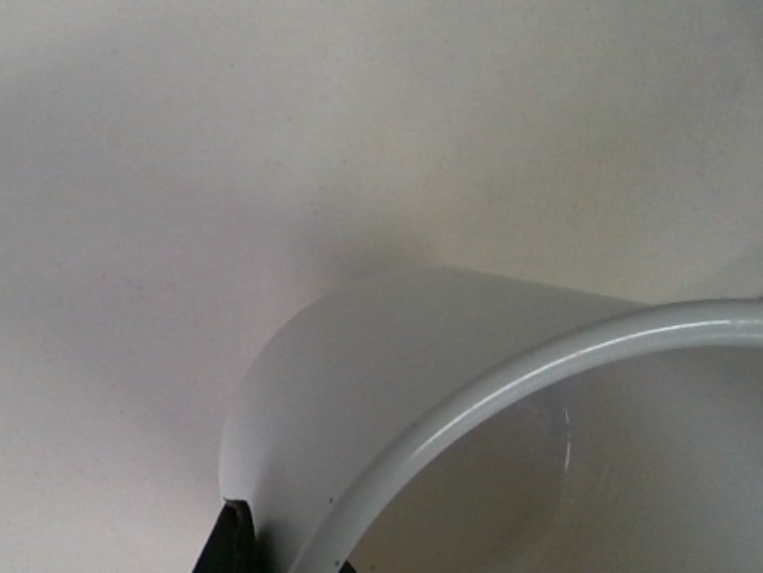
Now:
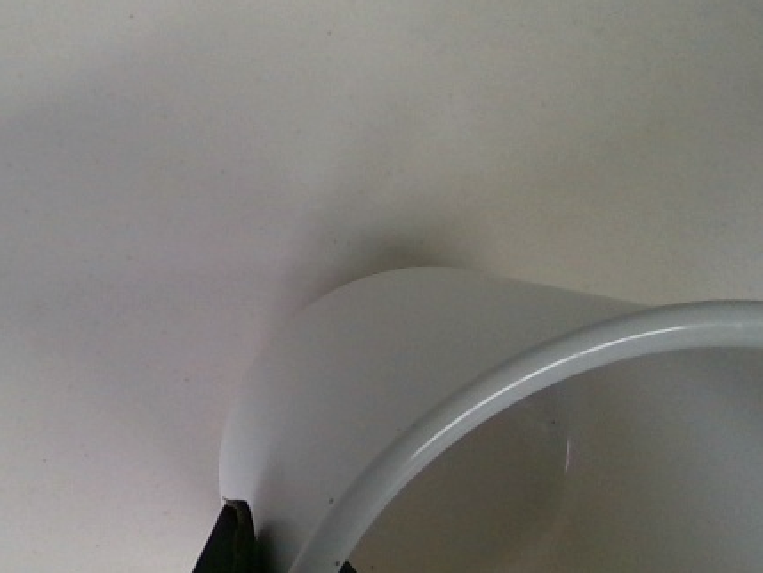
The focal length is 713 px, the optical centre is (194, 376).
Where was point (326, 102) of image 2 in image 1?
[256, 38]
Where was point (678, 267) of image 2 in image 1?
[569, 181]
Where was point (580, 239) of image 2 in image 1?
[483, 157]
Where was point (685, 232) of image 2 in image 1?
[573, 150]
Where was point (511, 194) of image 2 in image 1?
[421, 118]
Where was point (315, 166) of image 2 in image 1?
[248, 94]
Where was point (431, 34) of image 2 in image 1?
out of view
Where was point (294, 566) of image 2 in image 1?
on the gripper
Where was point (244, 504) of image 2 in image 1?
on the gripper
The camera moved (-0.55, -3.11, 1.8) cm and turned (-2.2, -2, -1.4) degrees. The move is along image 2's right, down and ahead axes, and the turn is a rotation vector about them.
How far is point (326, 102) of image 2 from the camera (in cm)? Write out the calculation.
Match in image 1: (256, 38)
Lens distortion: small
Without the rotation = (256, 38) rotated by (2.2, 2, 1.4) degrees = (291, 4)
Parallax in y = 4 - 102 = -98 px
Pixels from centre = 4 - 376 = -372 px
Depth = (focal length * move down - pixels from centre * move ahead) / parallax = (713 * (-3.11) - (-372) * 1.8) / (-98) = (-2217.43 - (-669.6)) / (-98) = -1547.83 / (-98) = 15.8 cm
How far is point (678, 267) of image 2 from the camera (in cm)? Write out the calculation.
Match in image 1: (569, 181)
Lens distortion: small
Without the rotation = (569, 181) rotated by (2.2, 2, 1.4) degrees = (611, 157)
Parallax in y = 157 - 267 = -110 px
Pixels from centre = 157 - 376 = -219 px
Depth = (focal length * move down - pixels from centre * move ahead) / parallax = (713 * (-3.11) - (-219) * 1.8) / (-110) = (-2217.43 - (-394.2)) / (-110) = -1823.23 / (-110) = 16.6 cm
